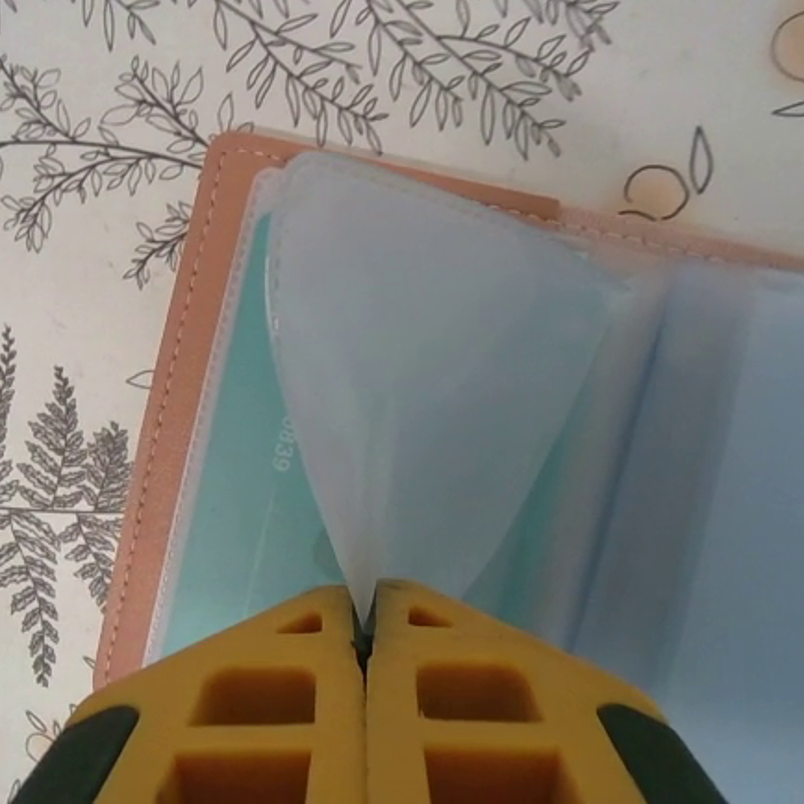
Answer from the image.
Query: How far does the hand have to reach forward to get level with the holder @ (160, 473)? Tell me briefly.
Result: 40 millimeters ahead.
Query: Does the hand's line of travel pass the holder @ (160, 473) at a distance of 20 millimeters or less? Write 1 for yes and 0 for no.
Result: 0
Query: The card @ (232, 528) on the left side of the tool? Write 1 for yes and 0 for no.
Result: 1
